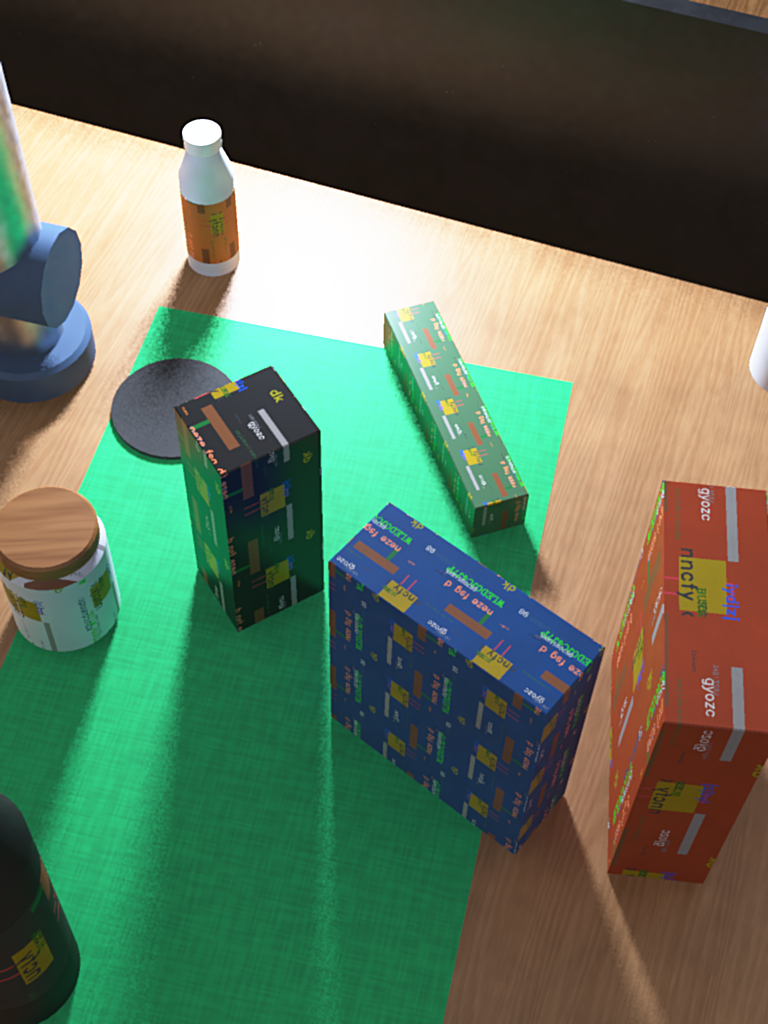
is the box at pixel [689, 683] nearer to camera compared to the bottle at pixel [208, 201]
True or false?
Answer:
true
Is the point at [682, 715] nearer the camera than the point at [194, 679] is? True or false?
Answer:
true
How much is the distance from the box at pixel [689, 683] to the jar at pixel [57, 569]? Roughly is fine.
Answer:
about 17 in
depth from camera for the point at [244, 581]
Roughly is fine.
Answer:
about 41 in
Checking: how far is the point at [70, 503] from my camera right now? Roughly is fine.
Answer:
about 40 in
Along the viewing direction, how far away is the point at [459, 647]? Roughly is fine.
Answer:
about 33 in
